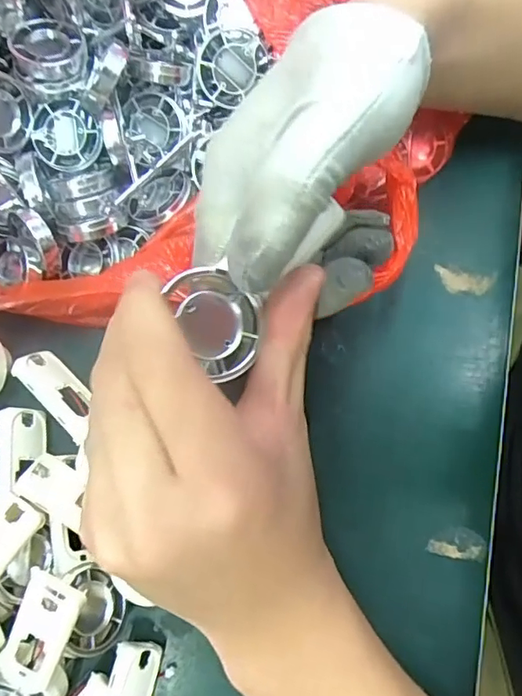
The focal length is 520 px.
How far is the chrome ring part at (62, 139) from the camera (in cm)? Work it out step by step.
Opposite edges: (68, 98), (67, 172)
True span ≈ 4.1 cm
Span in pixels = √((68 − 67)² + (172 − 98)²) = 74 px
Depth = focal length × true span / span in pixels = 520 × 4.1 / 74 = 28.8 cm
